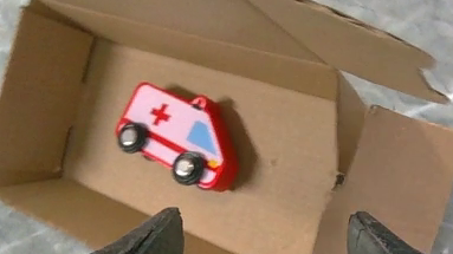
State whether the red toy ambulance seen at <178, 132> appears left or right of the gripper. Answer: left
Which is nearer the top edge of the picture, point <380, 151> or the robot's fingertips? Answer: Point <380, 151>.
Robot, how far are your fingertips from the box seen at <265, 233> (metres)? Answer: 0.091
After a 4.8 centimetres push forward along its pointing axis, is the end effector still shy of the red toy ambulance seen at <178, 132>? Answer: Yes.
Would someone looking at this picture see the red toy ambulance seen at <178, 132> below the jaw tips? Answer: No.
